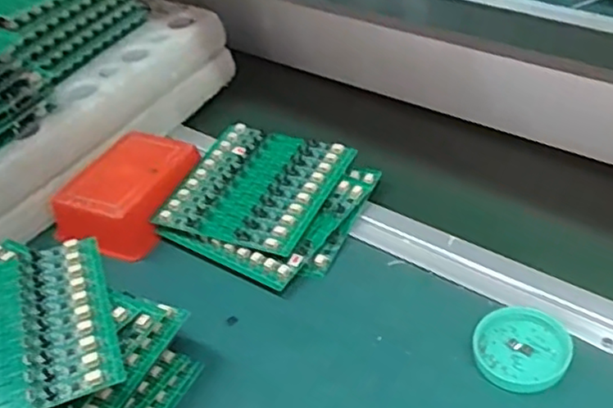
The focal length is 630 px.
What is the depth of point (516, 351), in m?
0.44
